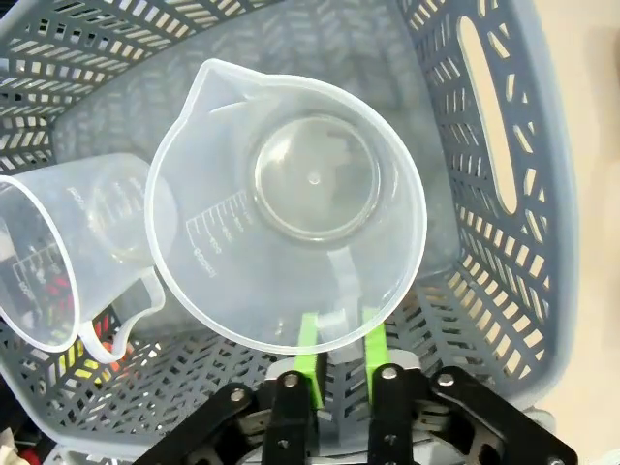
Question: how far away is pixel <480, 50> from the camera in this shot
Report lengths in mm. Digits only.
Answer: 186

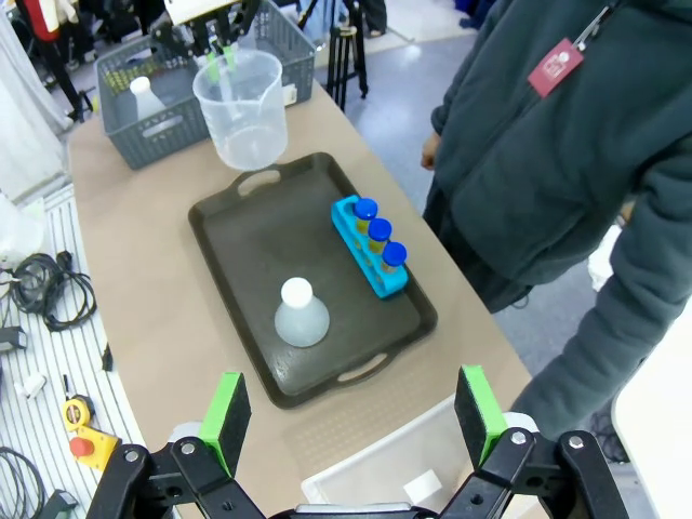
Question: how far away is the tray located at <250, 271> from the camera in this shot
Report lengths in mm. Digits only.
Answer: 640

